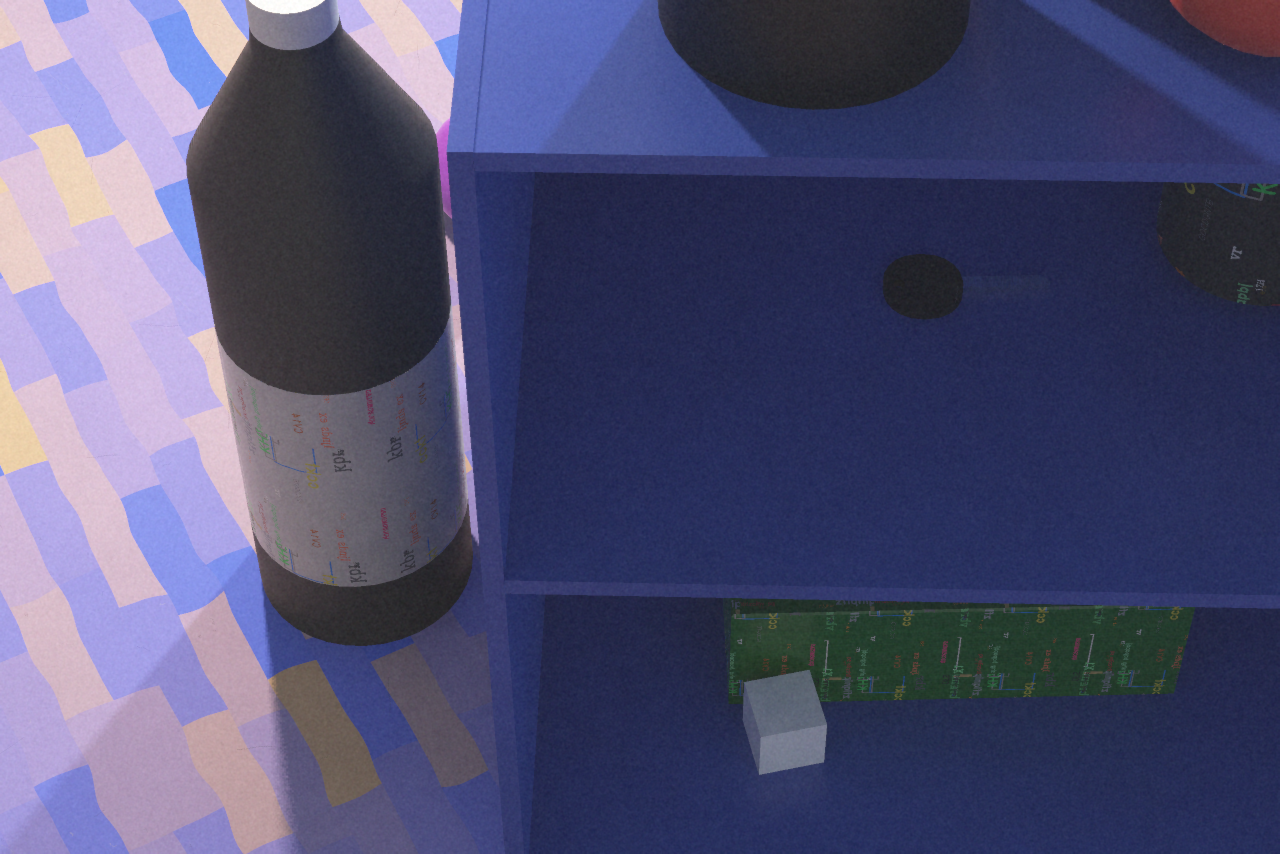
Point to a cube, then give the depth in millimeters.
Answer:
[784, 722], 1049 millimeters

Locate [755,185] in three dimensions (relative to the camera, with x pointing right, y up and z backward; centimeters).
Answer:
(4.2, 8.8, -100.2)

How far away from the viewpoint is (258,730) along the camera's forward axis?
1.088 metres

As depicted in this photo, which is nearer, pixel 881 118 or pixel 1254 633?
pixel 881 118

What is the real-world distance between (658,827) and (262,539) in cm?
19.4

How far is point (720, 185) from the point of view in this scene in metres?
1.002

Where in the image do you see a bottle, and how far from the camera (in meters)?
(334, 328), 0.969 meters

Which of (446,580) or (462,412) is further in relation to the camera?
(462,412)

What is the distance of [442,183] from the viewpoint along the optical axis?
123.0 centimetres

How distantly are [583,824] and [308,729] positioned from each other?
0.120 meters

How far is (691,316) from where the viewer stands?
960 mm

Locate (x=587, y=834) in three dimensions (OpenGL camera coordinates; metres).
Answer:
(-0.020, -0.155, -1.048)

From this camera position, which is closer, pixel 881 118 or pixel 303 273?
pixel 881 118

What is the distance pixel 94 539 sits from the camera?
1.150 meters

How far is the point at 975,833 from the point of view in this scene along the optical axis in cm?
104.7

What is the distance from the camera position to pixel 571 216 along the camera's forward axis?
99.2 cm

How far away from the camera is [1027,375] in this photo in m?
0.942

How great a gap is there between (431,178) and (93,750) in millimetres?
285

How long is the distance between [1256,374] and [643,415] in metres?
0.210
